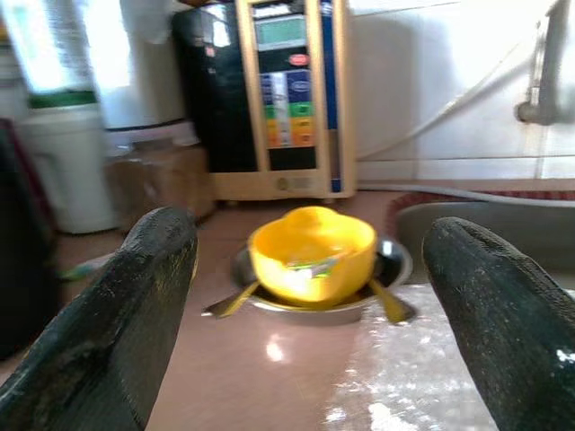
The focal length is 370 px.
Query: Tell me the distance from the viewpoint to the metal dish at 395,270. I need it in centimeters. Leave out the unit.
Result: 32
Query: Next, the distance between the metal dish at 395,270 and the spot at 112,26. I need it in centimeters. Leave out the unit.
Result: 42
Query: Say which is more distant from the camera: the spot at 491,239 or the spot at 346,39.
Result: spot at 346,39
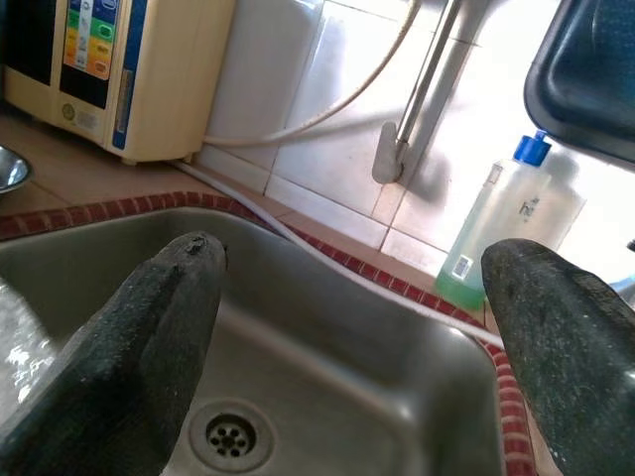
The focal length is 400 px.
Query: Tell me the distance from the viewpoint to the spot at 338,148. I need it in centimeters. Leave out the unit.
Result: 54
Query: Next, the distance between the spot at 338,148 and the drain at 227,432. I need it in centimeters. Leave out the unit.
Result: 37
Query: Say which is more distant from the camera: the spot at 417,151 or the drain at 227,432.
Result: spot at 417,151
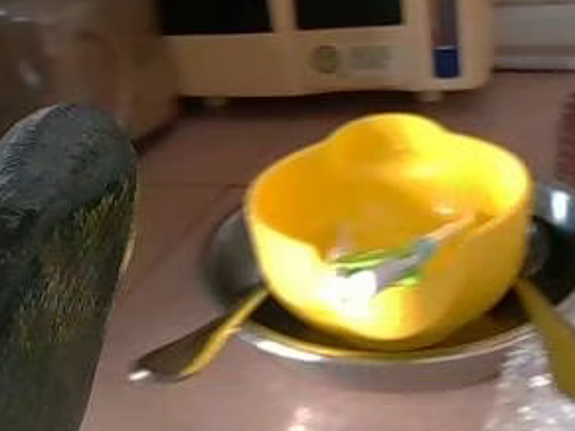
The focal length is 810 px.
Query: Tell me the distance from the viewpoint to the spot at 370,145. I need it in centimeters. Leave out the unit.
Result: 36
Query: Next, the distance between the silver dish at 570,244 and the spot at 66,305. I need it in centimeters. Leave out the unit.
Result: 27
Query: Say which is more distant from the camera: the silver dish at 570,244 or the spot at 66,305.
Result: silver dish at 570,244
